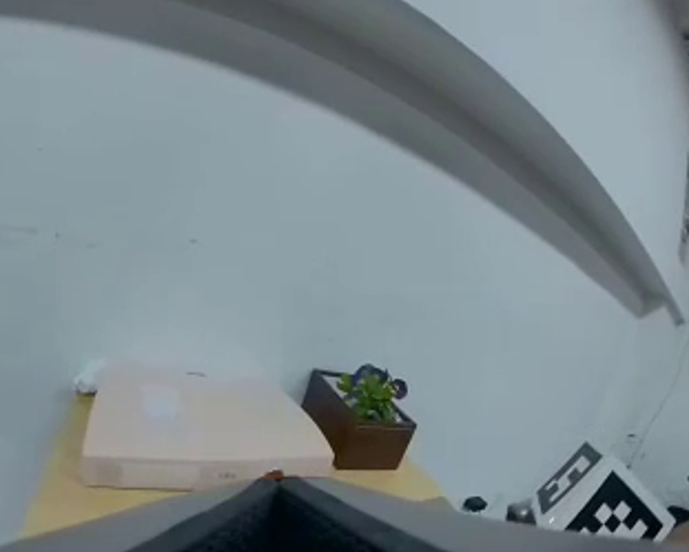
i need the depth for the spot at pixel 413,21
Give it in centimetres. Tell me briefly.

It's roughly 51.2 centimetres from the lens.

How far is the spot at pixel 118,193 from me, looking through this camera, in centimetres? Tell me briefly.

Approximately 45.3 centimetres.

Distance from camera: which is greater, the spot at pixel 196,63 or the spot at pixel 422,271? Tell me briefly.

Farther: the spot at pixel 422,271

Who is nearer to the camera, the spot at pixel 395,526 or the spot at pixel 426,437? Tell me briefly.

Looks like the spot at pixel 395,526.

